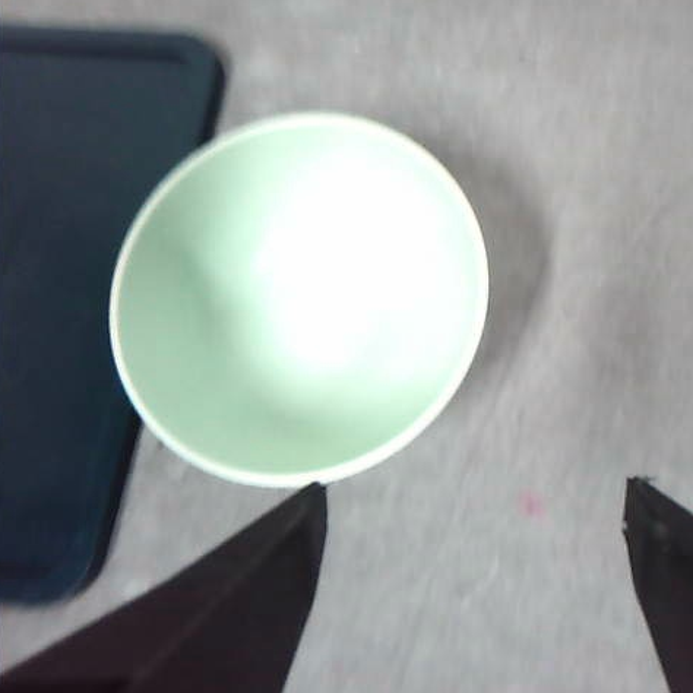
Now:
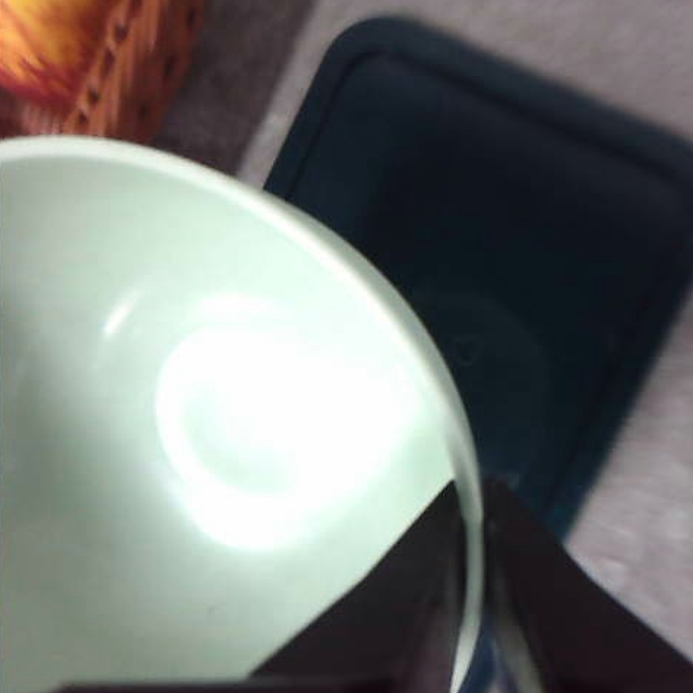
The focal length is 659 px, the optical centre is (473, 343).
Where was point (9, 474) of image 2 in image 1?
out of view
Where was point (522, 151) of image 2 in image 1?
[88, 72]
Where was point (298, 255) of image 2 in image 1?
out of view
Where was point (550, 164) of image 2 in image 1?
[109, 74]
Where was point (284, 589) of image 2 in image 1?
out of view
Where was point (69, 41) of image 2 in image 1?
out of view
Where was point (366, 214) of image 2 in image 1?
out of view
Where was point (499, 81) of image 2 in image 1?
[62, 35]
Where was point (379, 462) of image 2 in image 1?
out of view
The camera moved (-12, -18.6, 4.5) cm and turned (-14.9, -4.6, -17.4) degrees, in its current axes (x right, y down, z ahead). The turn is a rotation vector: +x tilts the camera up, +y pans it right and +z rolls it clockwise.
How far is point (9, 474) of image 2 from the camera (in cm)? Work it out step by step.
Match in image 1: out of view, so can't triangulate
Depth by eye ≈ 15.1 cm
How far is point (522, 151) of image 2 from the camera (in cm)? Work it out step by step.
Match in image 1: (88, 72)
Lens distortion: small
Corrected for the turn = (88, 72) rotated by (14.9, 4.6, 17.4) degrees = (231, -257)
Parallax in y = -257 - 151 = -408 px
Pixels from centre = -257 - 343 = -600 px
Depth = (focal length · move down - pixels from centre · move ahead) / parallax = (659 · (-18.6) - (-600) · 4.5) / (-408) = (-12257.4 - (-2700)) / (-408) = -9557.4 / (-408) = 23.4 cm
